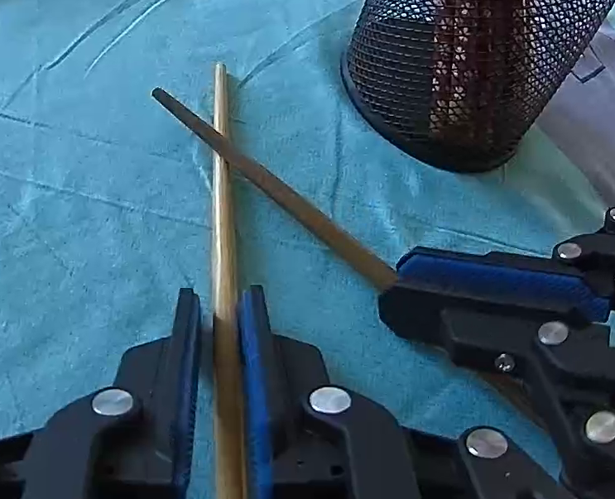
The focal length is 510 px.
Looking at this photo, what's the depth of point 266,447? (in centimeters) 7.8 cm
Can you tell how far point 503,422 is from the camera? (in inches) 5.5 in
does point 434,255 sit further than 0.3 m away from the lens No
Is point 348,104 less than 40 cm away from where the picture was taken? Yes
